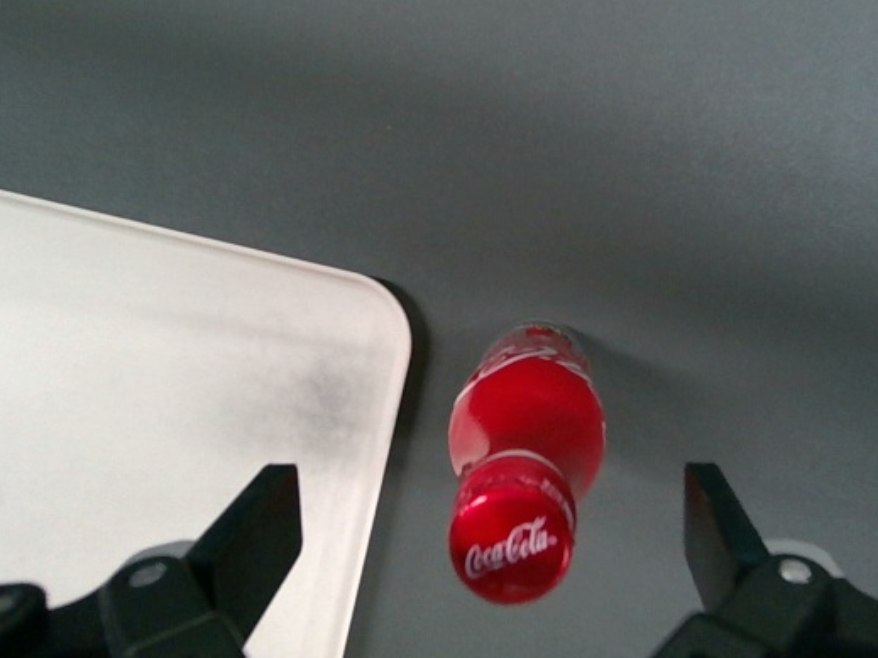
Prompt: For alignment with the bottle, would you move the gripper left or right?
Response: Right

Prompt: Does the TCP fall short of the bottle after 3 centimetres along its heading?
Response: Nope

